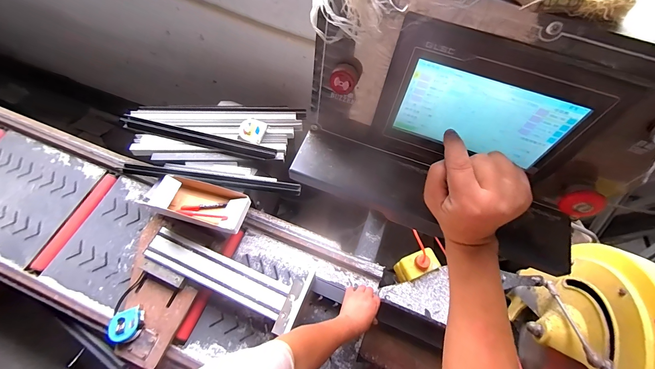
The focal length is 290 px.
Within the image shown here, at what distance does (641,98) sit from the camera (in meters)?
0.231

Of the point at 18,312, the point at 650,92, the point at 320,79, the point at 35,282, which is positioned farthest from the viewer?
the point at 18,312

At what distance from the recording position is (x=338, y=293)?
76.2 cm

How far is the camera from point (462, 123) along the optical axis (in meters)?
0.294

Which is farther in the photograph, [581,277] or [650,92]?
[581,277]

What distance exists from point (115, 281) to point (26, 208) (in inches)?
15.05

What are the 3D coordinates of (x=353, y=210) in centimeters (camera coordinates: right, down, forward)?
(11.9, 11.7, 130.6)

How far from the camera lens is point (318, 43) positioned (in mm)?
300

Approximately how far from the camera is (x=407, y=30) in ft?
0.815

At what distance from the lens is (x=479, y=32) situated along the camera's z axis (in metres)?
0.233

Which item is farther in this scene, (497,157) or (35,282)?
(35,282)

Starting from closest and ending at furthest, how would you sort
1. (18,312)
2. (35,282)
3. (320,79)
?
(320,79), (35,282), (18,312)

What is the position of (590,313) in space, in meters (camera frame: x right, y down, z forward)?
(0.392, 0.192, 0.430)

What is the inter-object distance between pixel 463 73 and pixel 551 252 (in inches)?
10.26

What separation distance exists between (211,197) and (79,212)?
1.462ft

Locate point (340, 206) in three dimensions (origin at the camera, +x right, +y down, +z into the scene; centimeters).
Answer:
(5.9, 10.2, 134.1)

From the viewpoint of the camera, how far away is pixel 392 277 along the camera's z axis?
81.8 centimetres

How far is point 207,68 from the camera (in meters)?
1.080

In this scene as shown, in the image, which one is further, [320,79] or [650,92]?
[320,79]

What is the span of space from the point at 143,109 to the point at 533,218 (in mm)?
957

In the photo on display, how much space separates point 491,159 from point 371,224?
60.9 centimetres

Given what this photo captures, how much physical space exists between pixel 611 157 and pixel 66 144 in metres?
1.350

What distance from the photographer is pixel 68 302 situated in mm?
738
